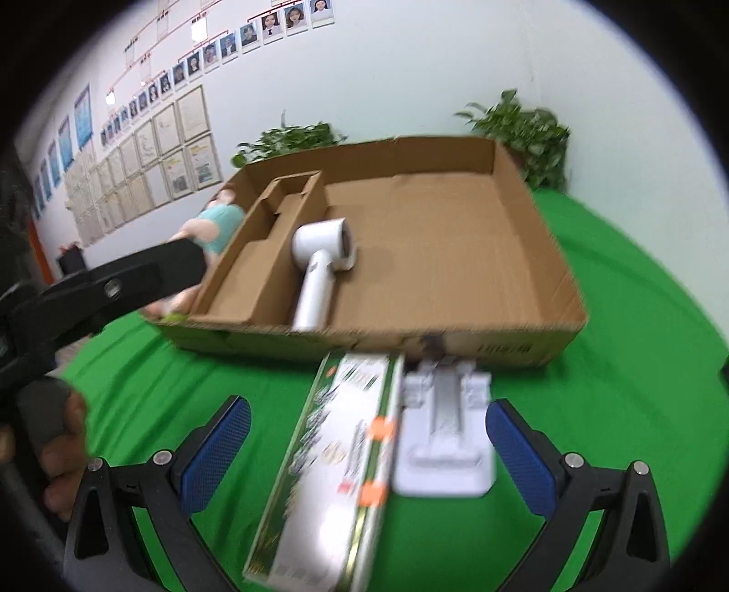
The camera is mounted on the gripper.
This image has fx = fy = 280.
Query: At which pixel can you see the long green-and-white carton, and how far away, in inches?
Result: (337, 460), 5.7 inches
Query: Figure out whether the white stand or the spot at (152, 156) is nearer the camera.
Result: the white stand
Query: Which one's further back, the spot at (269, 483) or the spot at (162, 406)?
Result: the spot at (162, 406)
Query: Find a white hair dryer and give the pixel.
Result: (321, 269)
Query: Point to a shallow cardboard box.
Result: (538, 219)
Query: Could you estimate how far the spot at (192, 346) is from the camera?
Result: 10.9 inches
